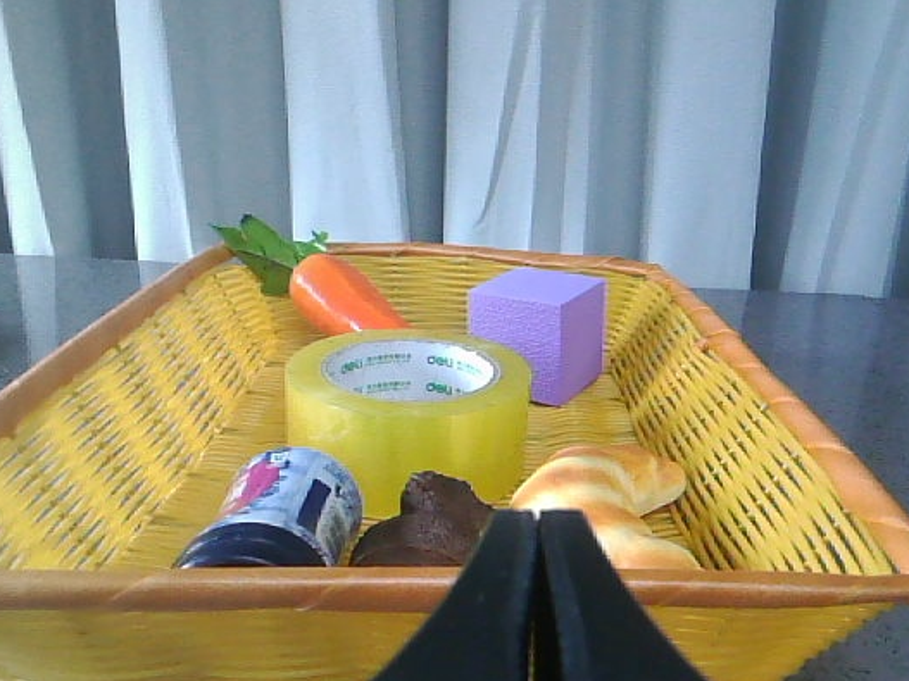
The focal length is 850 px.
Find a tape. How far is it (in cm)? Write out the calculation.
Position in the image: (407, 411)
Opposite edges: (287, 429), (527, 419)
Size in pixels = sqrt((527 - 287)**2 + (429 - 419)**2) = 240 px
Physical size ~ 10.4 cm
Depth = focal length * physical size / size in pixels = 850 * 10.4 / 240 = 36.8 cm
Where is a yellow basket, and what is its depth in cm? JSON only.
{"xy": [818, 456], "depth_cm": 29.9}
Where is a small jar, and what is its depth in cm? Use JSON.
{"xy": [275, 511], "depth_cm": 26.3}
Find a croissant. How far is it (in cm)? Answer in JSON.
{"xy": [597, 490], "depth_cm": 31.2}
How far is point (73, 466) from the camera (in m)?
0.300
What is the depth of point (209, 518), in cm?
34.7
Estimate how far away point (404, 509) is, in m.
0.310
